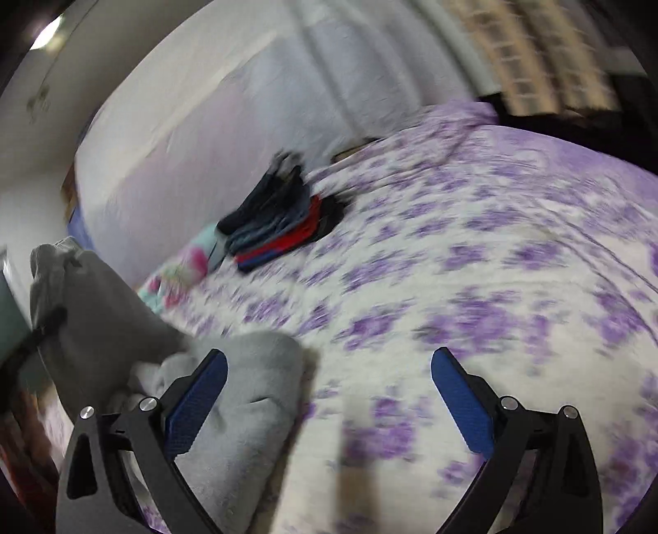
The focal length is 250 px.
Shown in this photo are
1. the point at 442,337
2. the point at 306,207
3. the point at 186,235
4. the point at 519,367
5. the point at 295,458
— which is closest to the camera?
the point at 519,367

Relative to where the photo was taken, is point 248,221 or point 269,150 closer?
point 248,221

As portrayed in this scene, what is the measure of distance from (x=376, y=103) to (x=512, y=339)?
80.6 cm

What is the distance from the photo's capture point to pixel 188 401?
71 millimetres

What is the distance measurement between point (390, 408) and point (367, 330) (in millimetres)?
80

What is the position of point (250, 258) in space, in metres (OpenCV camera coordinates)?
(-0.185, -0.052, 0.563)

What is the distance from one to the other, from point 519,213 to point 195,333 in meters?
0.517

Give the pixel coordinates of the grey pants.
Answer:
(246,394)

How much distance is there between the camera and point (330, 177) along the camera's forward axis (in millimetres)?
721

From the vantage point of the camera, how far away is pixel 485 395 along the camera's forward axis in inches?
2.71

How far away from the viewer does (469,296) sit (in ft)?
0.557

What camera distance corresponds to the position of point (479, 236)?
23.0cm

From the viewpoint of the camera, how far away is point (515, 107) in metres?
0.339

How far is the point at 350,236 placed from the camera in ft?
1.358

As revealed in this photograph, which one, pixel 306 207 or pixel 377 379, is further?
pixel 306 207

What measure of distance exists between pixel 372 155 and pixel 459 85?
1.409ft

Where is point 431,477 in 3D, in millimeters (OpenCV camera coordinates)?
(45, 89, 82)

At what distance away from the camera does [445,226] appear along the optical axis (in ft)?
0.942
